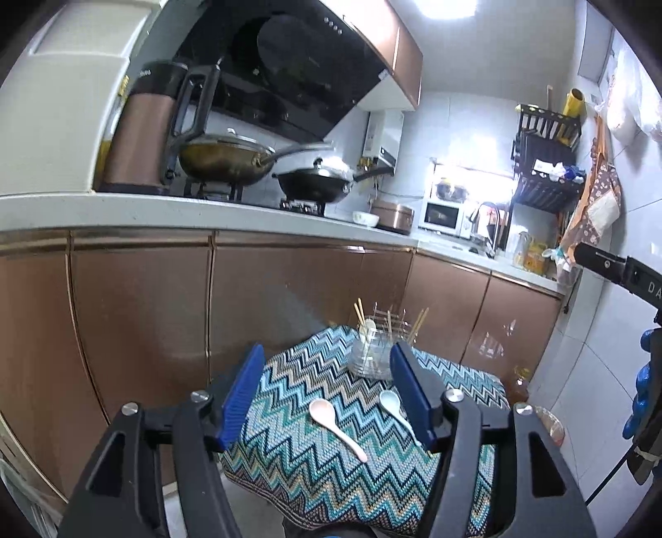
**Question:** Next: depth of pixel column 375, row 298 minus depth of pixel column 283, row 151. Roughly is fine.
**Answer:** 493 mm

